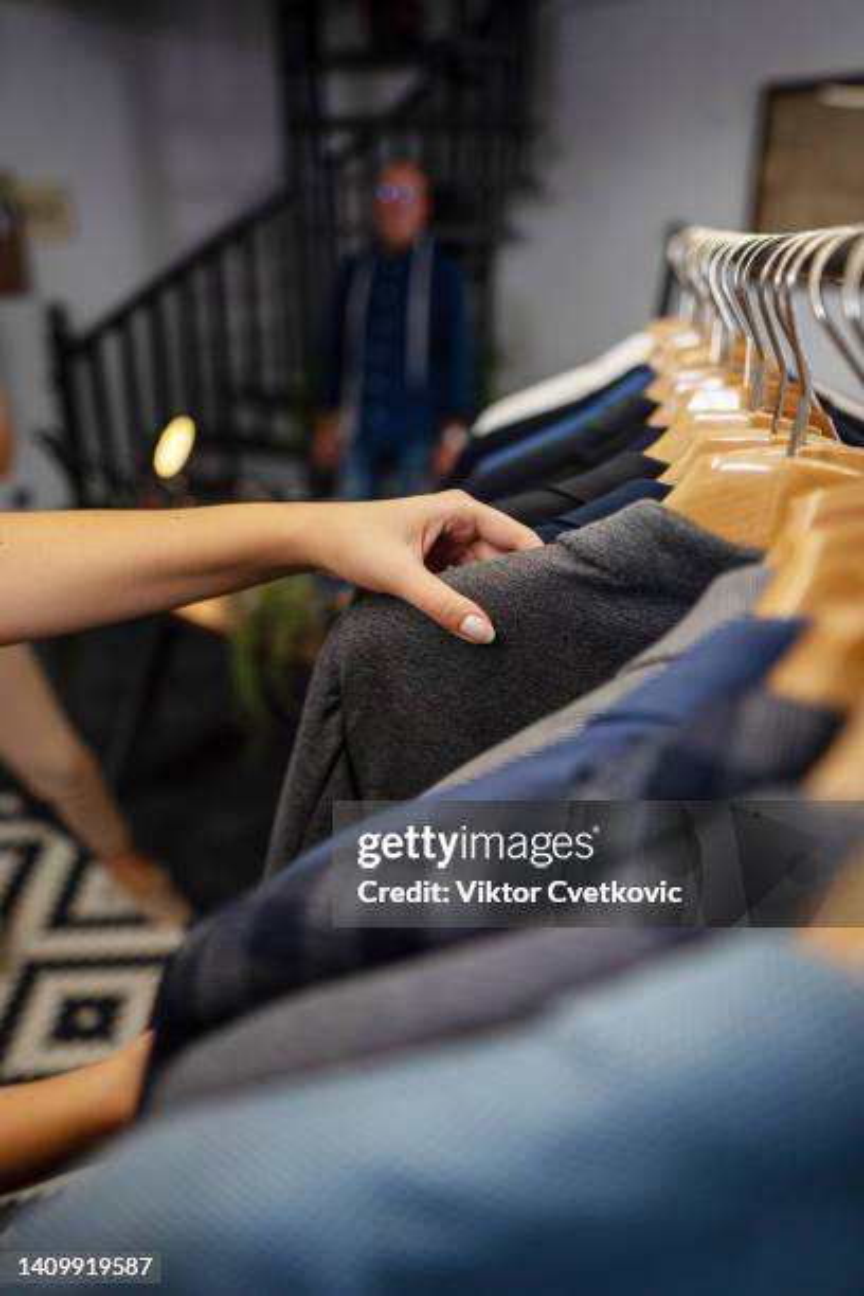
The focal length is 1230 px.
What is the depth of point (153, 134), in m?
3.879
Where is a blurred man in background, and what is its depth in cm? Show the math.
Location: (394, 354)
Edges: (382, 494), (411, 168)
Size in pixels = √((411 - 382)² + (494 - 168)²) = 327 px
Physical size ≈ 78.3 cm
Distance from the camera = focal length · physical size / size in pixels = 1230 · 78.3 / 327 = 294.5 cm
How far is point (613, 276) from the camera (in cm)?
390.8
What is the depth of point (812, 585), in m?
0.629
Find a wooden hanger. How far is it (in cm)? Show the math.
Location: (750, 492)
Edges: (666, 507), (856, 473)
Size in pixels = √((856 - 666)² + (507 - 473)²) = 193 px
Physical size ≈ 12.8 cm
Distance from the camera = focal length · physical size / size in pixels = 1230 · 12.8 / 193 = 81.6 cm
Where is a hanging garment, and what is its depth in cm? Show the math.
Location: (320, 879)
Edges: (155, 1019), (797, 632)
Size in pixels = √((797 - 155)² + (1019 - 632)²) = 750 px
Physical size ≈ 37.0 cm
Distance from the camera = focal length · physical size / size in pixels = 1230 · 37.0 / 750 = 60.7 cm
